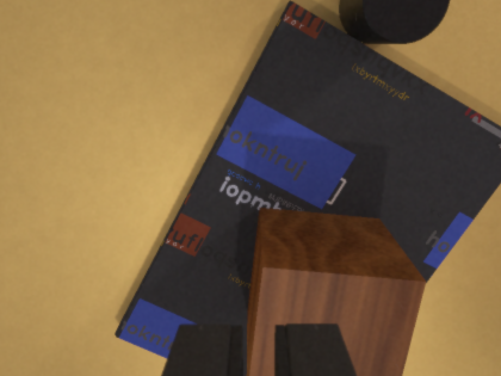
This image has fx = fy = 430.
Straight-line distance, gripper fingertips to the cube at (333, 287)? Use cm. 6.8
